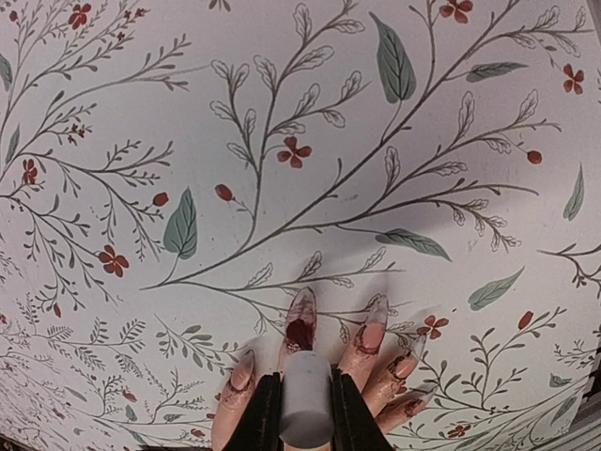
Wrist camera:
Operator: Estimate, in the real 3D scene, the distance from the spot at (339,181) to the spot at (166,194). Measure in inches.
Robot: 2.9 inches
Operator: In this image, which is closer: the spot at (233,385) or the spot at (517,82)?
Robot: the spot at (517,82)
Operator: Not the pixel distance, the real one: how far is the spot at (162,61) from the spot at (233,385) (inches)?
Robot: 6.2 inches
Operator: Give me the range from the camera to the spot at (339,181). Measure in inches.
Robot: 4.8 inches
Operator: distance camera the spot at (302,225)
Measure in inches.
Robot: 5.1 inches
Operator: In terms of distance to the camera, which is greater: the spot at (166,194) or the spot at (40,314)?
Robot: the spot at (40,314)
